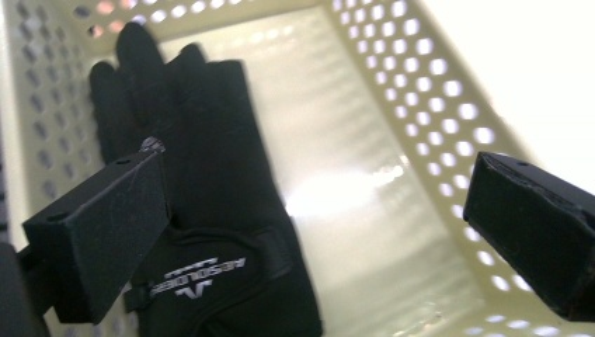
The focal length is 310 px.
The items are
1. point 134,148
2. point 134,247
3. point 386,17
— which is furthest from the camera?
point 386,17

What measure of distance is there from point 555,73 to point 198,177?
314 mm

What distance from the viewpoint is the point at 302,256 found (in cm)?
16.5

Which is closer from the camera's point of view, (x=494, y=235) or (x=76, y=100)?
(x=494, y=235)

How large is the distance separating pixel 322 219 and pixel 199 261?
3.16 inches

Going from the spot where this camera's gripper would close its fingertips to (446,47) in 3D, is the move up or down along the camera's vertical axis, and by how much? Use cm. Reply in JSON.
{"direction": "up", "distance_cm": 6.7}

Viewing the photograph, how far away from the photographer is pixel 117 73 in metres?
0.195

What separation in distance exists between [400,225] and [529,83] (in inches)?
7.26

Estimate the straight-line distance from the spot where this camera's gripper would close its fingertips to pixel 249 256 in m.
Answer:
0.069

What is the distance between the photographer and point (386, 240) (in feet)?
0.644

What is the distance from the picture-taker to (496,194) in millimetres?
73

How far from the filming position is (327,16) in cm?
25.6

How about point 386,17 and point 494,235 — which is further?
point 386,17

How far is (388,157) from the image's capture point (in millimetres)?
218

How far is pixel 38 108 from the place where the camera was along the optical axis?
0.144 metres

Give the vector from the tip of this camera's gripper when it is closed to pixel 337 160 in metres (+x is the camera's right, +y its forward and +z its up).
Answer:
(0.018, 0.102, 0.008)

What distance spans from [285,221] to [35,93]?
0.455 ft

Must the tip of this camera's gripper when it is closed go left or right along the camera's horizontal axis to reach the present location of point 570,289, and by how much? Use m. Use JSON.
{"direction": "right", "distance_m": 0.041}

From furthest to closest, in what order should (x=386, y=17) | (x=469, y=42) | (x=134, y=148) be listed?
(x=469, y=42), (x=386, y=17), (x=134, y=148)

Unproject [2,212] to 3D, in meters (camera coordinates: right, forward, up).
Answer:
(-0.161, 0.165, -0.024)

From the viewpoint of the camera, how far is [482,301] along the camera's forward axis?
7.44 inches

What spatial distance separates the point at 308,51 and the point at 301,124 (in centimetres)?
6.8

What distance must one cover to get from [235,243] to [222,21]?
183 millimetres

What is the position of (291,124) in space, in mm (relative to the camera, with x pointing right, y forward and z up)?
(-5, 220, 32)

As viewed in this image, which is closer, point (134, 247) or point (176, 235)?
point (134, 247)

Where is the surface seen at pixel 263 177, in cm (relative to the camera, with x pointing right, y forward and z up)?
(-2.0, 17.5, -0.5)

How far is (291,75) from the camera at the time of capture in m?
0.236
